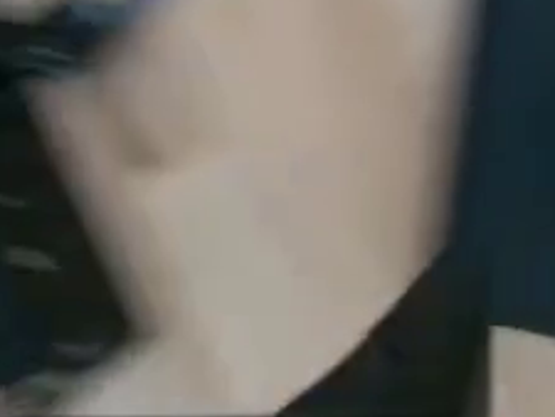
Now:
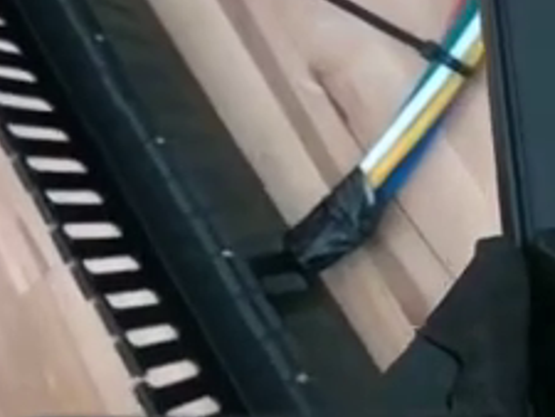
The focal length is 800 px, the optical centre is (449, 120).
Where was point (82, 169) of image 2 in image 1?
out of view
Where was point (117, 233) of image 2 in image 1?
out of view
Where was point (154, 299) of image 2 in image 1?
out of view
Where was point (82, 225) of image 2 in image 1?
out of view
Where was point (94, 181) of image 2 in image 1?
out of view
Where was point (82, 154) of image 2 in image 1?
out of view
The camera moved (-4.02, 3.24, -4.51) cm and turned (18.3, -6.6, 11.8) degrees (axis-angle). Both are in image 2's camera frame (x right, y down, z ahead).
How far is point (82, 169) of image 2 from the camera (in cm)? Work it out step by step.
Same point in image 1: out of view, so can't triangulate
Depth: about 28.7 cm
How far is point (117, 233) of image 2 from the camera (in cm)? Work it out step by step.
Same point in image 1: out of view, so can't triangulate
Depth: about 27.9 cm
